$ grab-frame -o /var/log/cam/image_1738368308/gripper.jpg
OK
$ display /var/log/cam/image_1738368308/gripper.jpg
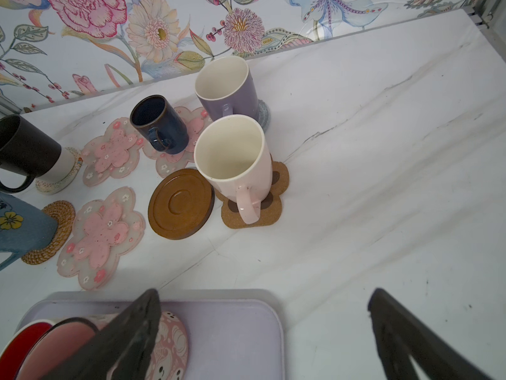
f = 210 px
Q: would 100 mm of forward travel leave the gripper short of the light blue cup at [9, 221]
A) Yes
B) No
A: A
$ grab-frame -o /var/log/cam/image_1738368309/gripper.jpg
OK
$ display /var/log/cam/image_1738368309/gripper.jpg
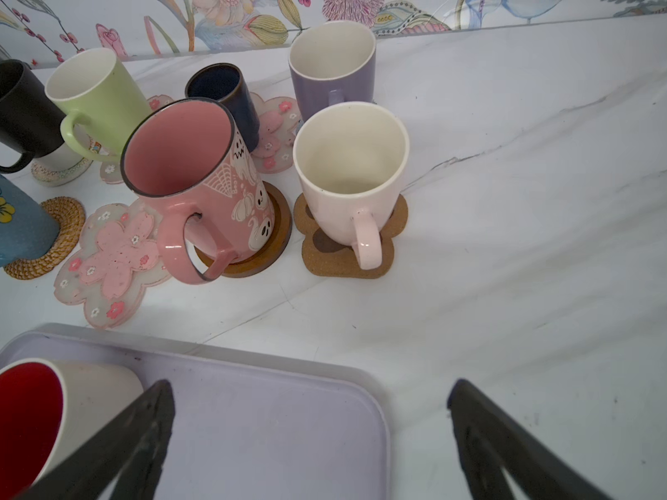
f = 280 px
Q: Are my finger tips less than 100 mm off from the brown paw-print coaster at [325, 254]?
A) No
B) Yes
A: A
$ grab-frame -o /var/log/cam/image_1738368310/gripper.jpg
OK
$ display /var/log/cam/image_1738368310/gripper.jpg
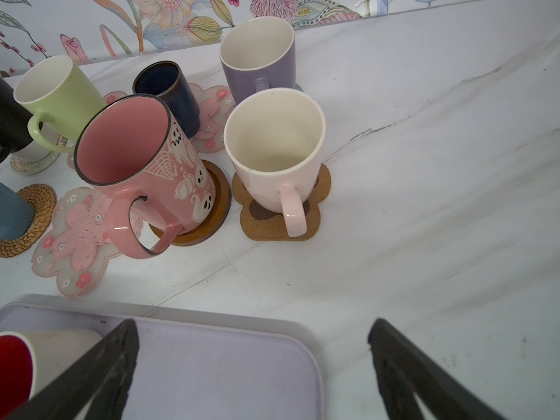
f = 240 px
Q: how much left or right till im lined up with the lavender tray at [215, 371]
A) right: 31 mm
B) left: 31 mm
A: B
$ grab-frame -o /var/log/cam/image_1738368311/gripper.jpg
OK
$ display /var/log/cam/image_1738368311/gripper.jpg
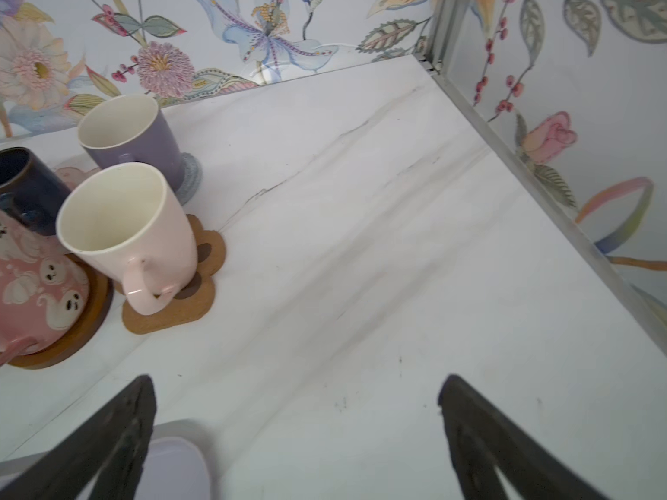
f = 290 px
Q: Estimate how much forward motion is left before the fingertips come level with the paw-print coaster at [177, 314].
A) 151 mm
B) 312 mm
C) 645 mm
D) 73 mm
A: A
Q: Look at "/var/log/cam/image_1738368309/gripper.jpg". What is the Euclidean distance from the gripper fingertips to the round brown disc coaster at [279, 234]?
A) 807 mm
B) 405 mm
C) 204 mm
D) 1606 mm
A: C
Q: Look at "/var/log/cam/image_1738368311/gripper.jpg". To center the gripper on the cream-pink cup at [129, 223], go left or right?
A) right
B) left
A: B
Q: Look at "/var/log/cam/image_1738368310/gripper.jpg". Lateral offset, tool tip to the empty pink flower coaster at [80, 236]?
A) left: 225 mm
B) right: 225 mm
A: A
